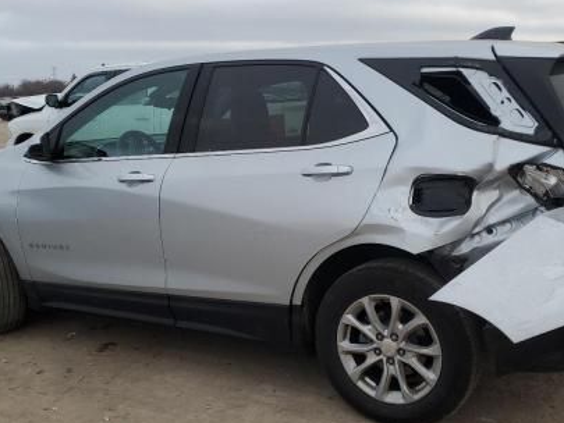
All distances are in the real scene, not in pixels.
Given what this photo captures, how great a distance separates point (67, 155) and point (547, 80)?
2826mm

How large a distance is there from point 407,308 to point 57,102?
336 inches

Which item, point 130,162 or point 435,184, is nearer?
point 435,184

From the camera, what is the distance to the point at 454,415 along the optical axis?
3716 millimetres

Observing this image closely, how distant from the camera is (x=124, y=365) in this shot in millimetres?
4567

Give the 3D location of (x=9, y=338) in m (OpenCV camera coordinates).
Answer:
(-1.81, 0.84, 5.09)

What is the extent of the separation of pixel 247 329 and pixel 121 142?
1.38m

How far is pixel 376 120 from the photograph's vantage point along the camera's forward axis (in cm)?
356

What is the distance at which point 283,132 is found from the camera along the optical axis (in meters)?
3.84

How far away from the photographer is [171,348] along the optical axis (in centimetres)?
482

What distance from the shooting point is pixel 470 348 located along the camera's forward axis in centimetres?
327

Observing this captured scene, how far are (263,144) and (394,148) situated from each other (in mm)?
742

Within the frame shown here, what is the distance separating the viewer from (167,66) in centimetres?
439

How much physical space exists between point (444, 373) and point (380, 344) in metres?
0.33

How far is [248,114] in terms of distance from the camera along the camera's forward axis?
3998 millimetres

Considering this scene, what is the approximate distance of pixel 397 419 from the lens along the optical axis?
3543mm

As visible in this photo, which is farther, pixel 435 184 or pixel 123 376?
pixel 123 376

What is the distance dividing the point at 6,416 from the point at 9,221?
142 cm

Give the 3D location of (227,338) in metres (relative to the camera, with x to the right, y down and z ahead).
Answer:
(-0.35, 0.83, 4.97)

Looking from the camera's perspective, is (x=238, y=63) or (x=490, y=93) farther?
(x=238, y=63)

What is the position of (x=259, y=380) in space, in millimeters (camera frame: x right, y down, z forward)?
(-124, 948, 4276)
